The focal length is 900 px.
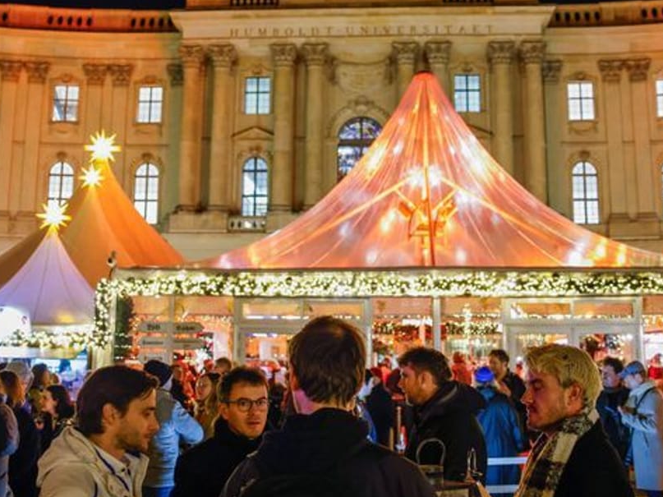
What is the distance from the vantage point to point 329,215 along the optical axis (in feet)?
52.8

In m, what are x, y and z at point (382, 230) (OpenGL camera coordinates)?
(0.89, 0.31, -15.54)

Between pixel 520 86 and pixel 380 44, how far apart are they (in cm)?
555

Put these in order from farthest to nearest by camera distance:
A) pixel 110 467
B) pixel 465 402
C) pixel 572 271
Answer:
pixel 572 271
pixel 465 402
pixel 110 467

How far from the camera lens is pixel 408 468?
2.53 m

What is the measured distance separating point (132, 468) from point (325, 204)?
42.0ft

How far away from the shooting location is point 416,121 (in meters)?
16.3

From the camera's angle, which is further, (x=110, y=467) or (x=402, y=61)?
(x=402, y=61)

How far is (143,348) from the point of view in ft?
51.4

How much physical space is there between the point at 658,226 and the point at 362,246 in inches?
826

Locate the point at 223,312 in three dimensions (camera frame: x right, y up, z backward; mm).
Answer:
(-2014, -1199, -17132)

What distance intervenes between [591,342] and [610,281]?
1079 millimetres

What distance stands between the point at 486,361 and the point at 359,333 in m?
14.4

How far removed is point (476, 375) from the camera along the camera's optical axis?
9.17 meters

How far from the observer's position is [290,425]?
255cm

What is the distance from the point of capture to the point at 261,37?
3438cm

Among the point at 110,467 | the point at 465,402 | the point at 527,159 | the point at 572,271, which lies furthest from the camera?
the point at 527,159

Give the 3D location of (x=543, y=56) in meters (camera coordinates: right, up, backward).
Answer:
(8.09, 7.36, -33.61)

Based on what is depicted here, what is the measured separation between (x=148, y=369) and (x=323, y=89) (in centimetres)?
2765

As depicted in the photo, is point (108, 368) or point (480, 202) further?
point (480, 202)

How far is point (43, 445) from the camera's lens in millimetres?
7512

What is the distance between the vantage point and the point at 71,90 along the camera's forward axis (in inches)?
1436
